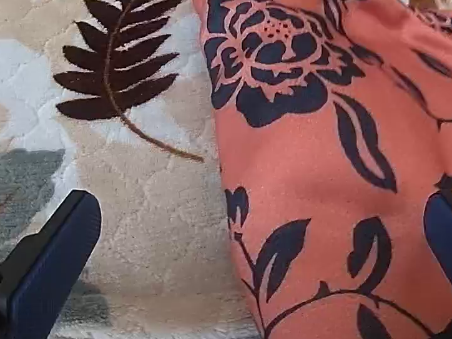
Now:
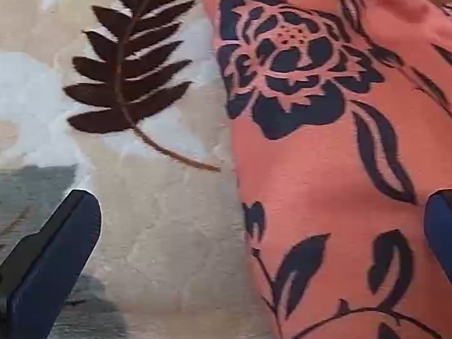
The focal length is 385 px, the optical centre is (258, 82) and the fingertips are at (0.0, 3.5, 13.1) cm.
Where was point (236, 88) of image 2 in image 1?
[221, 79]
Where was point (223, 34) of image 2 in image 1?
[210, 27]
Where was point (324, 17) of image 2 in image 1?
[309, 15]
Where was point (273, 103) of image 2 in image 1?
[257, 93]
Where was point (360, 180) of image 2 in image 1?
[342, 166]
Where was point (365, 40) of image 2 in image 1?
[347, 39]
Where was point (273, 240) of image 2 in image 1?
[255, 224]
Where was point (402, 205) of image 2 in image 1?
[383, 192]
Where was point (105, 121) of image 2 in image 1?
[93, 108]
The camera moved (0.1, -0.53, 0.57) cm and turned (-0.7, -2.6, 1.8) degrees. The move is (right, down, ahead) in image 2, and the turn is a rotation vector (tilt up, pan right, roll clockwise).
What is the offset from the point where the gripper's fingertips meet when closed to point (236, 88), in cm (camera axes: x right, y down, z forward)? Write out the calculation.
Same point in image 1: (221, 79)
Lens distortion: small
Without the rotation = (221, 79) rotated by (0.7, 2.6, -1.8) degrees = (238, 75)
Parallax in y = 75 - 88 = -13 px
Pixels from centre = 75 - 82 = -7 px
Depth = (focal length * move down - pixels from centre * move ahead) / parallax = (385 * (-0.53) - (-7) * 0.57) / (-13) = (-204.05 - (-3.99)) / (-13) = -200.06 / (-13) = 15.4 cm
Right of the camera = (x - centre x) * depth / focal length = (236 - 258) * 15.4 / 385 = -0.9 cm
Down from the camera = (y - centre y) * depth / focal length = (88 - 82) * 15.4 / 385 = 0.2 cm
Offset = (right, down, depth) - fingertips = (-0.9, 0.2, 15.4) - (0.0, 3.5, 13.1) = (-0.9, -3.3, 2.3) cm
Would closing now pinch that exact spot? no
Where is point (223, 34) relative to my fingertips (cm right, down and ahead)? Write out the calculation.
Same point in image 1: (210, 27)
Lens distortion: small
Without the rotation = (210, 27) rotated by (0.7, 2.6, -1.8) degrees = (226, 24)
Parallax in y = 24 - 34 = -10 px
Pixels from centre = 24 - 82 = -58 px
Depth = (focal length * move down - pixels from centre * move ahead) / parallax = (385 * (-0.53) - (-58) * 0.57) / (-10) = (-204.05 - (-33.06)) / (-10) = -170.99 / (-10) = 17.1 cm
Right of the camera = (x - centre x) * depth / focal length = (223 - 258) * 17.1 / 385 = -1.6 cm
Down from the camera = (y - centre y) * depth / focal length = (34 - 82) * 17.1 / 385 = -2.1 cm
Offset = (right, down, depth) - fingertips = (-1.6, -2.1, 17.1) - (0.0, 3.5, 13.1) = (-1.6, -5.6, 4.0) cm
Would closing now pinch that exact spot? no
